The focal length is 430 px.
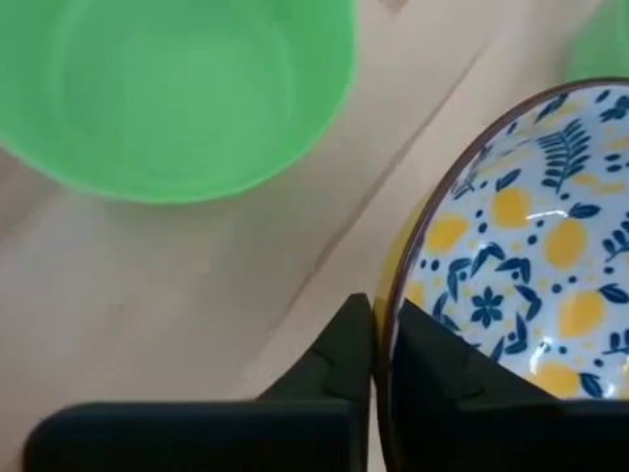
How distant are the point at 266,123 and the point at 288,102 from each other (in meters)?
0.013

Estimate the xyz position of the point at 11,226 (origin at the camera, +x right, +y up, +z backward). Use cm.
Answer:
(-10.7, 0.3, -15.5)

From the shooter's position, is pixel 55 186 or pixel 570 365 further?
pixel 55 186

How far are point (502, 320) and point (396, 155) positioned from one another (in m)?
0.087

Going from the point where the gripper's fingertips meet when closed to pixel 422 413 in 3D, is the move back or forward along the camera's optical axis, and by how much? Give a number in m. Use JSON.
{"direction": "back", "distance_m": 0.038}

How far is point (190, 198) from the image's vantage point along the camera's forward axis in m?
0.131

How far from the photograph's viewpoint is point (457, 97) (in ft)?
0.661

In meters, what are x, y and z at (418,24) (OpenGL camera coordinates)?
(0.050, 0.102, -0.202)

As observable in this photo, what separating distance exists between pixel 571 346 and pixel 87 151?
0.185m

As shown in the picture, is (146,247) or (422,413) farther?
(146,247)

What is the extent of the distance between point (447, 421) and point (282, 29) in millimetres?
168

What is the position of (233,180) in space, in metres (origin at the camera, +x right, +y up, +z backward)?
(-0.032, 0.022, -0.171)

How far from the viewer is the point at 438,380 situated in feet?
0.207

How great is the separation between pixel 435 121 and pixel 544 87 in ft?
0.225

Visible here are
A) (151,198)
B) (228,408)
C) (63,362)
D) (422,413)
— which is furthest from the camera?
(63,362)

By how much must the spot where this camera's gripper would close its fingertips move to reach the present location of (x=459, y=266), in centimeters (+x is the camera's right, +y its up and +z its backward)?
(3.0, 1.0, -2.5)

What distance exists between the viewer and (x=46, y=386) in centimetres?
15.0

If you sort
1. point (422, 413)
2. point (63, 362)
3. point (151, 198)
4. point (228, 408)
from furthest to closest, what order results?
1. point (63, 362)
2. point (151, 198)
3. point (422, 413)
4. point (228, 408)

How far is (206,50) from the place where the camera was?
0.177 meters

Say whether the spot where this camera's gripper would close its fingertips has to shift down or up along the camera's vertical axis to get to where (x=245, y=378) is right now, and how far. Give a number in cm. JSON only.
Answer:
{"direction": "down", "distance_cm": 3.5}

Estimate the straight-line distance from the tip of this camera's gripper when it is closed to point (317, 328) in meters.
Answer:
0.068

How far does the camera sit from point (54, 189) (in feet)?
0.524

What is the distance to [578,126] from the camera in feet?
0.375

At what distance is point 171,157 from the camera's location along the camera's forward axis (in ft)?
0.551

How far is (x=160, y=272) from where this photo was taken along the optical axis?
6.42 inches

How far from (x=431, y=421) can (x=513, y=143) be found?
82 millimetres

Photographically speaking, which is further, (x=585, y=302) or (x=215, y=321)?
(x=215, y=321)
